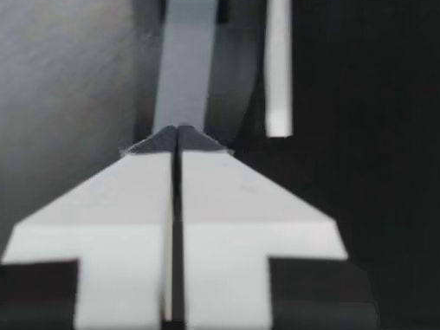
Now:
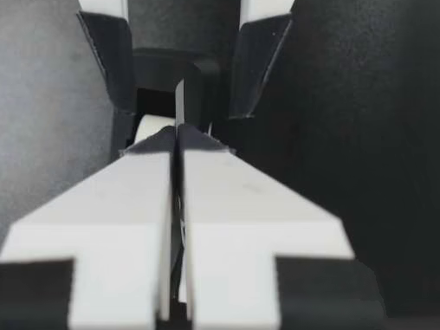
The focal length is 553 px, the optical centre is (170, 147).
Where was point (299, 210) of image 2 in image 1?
on the gripper
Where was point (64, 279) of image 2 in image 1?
on the gripper
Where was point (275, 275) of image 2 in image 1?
on the gripper
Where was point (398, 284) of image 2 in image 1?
out of view
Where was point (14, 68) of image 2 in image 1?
out of view
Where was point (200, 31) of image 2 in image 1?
out of view
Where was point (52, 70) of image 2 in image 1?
out of view
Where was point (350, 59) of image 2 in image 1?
out of view
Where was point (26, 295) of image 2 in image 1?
on the gripper
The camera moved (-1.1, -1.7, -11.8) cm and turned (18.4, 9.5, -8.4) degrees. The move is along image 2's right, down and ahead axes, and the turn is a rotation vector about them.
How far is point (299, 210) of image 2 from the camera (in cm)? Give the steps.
In image 1: it moves with the camera, so can't triangulate
Depth ≈ 7.1 cm
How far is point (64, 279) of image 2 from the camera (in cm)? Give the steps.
In image 1: it moves with the camera, so can't triangulate
Depth ≈ 6.0 cm
